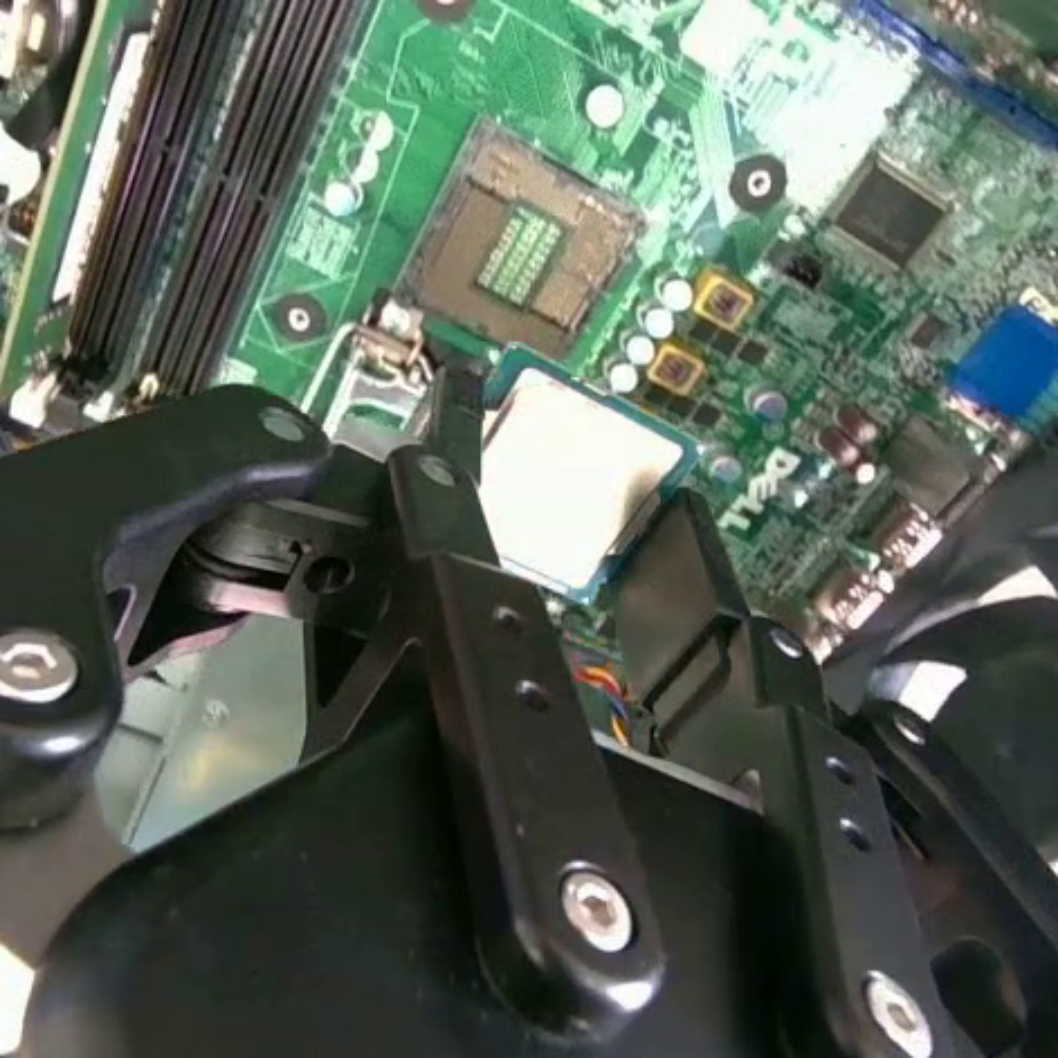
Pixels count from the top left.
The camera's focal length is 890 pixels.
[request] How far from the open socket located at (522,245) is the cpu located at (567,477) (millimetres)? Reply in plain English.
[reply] The cpu and the open socket are 72 mm apart.
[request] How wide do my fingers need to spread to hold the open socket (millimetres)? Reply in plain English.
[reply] In reality, the open socket is 40 mm wide.
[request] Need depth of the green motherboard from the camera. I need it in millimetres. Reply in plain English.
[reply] In camera coordinates, the green motherboard has a depth of 209 mm.
